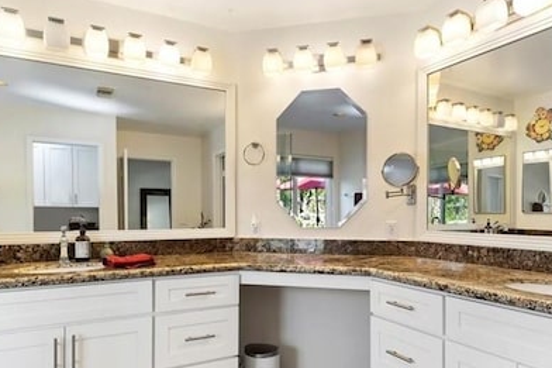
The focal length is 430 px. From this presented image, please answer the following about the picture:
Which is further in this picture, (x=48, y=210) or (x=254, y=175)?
(x=254, y=175)

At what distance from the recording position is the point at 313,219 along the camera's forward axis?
2719 millimetres

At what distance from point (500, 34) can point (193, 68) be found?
1716mm

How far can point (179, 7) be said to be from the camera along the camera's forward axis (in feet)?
8.75

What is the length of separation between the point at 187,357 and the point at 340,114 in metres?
1.67

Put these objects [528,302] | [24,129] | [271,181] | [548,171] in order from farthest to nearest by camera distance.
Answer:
[271,181] > [24,129] > [548,171] > [528,302]

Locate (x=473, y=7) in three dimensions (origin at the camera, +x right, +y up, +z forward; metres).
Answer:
(1.03, 0.91, 2.28)

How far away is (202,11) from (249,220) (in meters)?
1.30

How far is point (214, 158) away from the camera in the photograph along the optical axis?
2.80 m

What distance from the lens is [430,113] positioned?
250 centimetres

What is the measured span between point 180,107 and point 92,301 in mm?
1323

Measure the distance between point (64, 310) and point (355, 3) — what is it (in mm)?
2217

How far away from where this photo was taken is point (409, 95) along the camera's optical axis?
261 cm

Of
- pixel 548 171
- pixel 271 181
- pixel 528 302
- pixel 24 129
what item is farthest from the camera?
pixel 271 181

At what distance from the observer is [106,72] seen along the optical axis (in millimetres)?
2579

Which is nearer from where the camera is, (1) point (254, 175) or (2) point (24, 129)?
(2) point (24, 129)

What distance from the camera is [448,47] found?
7.84 feet

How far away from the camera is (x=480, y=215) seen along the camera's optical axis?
2.21 metres

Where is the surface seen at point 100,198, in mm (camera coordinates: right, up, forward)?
(-989, -87, 2507)

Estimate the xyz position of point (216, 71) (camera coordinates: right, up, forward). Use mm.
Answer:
(-379, 716, 2877)

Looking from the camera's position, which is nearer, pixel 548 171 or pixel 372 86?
pixel 548 171

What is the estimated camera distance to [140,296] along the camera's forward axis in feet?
6.63

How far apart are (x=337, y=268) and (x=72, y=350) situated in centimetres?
124
